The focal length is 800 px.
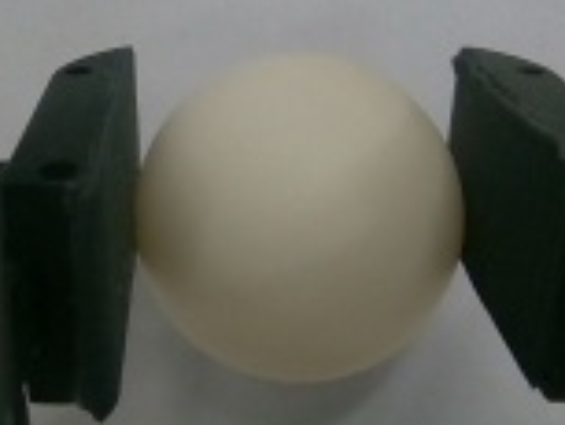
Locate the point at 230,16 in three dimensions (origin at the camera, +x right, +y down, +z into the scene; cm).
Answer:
(-0.8, -3.2, 12.8)

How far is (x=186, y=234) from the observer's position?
0.084 m

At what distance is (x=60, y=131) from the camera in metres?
0.084

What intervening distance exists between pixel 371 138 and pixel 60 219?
0.105 ft

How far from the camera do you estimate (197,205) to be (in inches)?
3.24

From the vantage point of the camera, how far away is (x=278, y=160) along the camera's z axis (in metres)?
0.080

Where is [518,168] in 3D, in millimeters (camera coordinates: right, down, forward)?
(25, -5, 87)

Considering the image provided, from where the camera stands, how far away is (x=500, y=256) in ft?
0.301

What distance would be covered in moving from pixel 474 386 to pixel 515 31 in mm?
59

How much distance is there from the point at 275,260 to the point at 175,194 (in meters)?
0.014

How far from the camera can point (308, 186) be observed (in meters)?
0.079

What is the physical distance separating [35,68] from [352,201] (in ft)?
0.209

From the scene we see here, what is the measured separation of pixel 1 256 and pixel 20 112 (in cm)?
5.0

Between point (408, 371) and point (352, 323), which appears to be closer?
point (352, 323)

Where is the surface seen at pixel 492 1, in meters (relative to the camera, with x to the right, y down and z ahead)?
(0.036, -0.036, 0.137)

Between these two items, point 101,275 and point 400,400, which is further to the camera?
point 400,400

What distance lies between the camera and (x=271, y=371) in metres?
0.090

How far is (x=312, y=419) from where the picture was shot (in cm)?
11.5

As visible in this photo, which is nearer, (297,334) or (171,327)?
(297,334)

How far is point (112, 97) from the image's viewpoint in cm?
9.2
